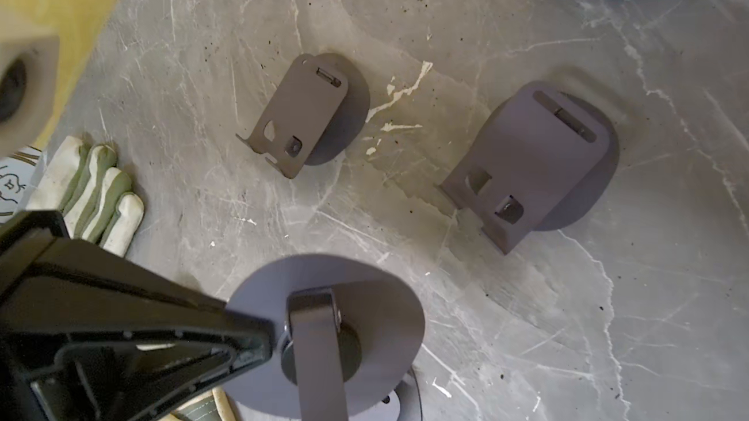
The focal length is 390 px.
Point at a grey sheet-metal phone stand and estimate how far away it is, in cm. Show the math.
Pixel: (531, 176)
Endpoints: (488, 119), (584, 213)
Span in the image = sqrt((584 - 488)^2 + (213 - 119)^2) = 134 px
Actual span: about 7.8 cm
Depth = focal length * actual span / span in the image = 390 * 7.8 / 134 = 22.7 cm
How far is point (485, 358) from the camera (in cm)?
24.2
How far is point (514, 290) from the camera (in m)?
0.241
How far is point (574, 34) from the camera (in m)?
0.247
